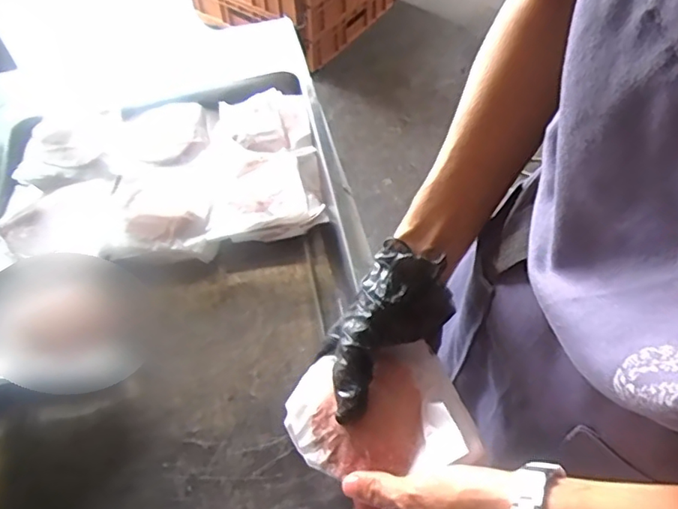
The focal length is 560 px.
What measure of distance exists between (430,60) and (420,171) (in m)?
0.586

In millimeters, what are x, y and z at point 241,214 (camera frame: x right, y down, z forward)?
(-105, -43, 604)

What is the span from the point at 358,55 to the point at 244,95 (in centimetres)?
131.5

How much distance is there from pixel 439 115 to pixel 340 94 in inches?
15.90

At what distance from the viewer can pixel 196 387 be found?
545 mm

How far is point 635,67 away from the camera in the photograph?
194 mm

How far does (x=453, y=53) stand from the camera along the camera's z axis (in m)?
1.811

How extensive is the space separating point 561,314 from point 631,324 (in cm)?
4.0

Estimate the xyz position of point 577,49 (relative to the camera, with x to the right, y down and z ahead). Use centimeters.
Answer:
(9.2, -7.9, 21.6)

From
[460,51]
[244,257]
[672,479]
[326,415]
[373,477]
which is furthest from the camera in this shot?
[460,51]

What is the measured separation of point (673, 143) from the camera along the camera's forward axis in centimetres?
19.3

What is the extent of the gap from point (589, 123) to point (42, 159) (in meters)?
0.663

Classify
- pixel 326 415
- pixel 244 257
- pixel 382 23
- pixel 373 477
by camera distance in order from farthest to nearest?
pixel 382 23, pixel 244 257, pixel 326 415, pixel 373 477

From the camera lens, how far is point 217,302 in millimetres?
592

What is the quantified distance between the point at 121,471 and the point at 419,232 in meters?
0.345

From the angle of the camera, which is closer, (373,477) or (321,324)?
(373,477)

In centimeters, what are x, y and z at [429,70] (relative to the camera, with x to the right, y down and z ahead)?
(30.0, -60.8, 185.4)

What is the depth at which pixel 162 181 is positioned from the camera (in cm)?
64.7

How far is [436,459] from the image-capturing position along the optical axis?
328 millimetres

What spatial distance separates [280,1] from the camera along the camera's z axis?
1688 millimetres

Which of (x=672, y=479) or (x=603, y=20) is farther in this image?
(x=672, y=479)

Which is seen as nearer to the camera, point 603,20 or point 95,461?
point 603,20

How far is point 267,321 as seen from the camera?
1.878 ft
